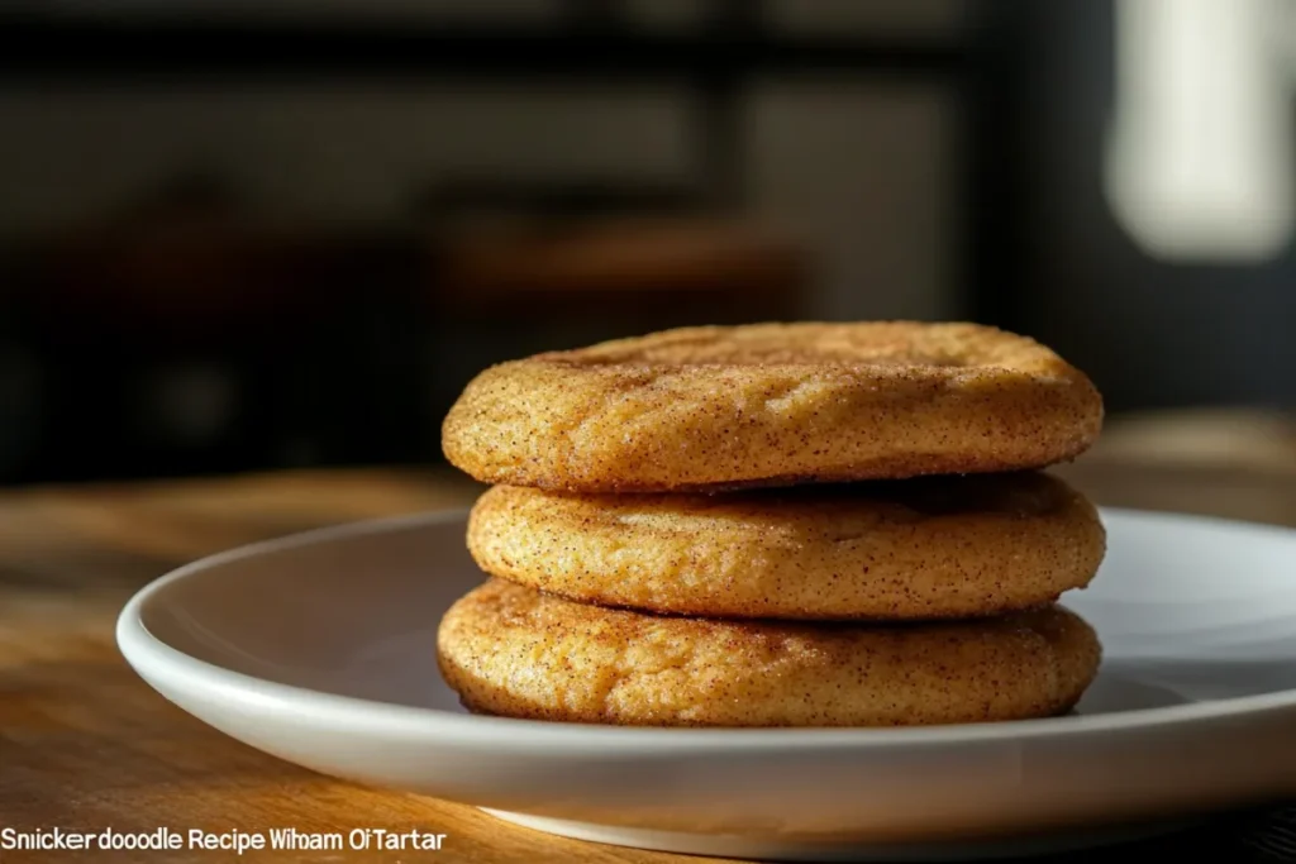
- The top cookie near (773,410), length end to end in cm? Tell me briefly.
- From one end to the other, the top cookie near (773,410) is roughly 8.0 cm.
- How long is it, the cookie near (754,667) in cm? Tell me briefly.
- In the real world, the longest dimension of the cookie near (754,667) is about 7.9 cm.
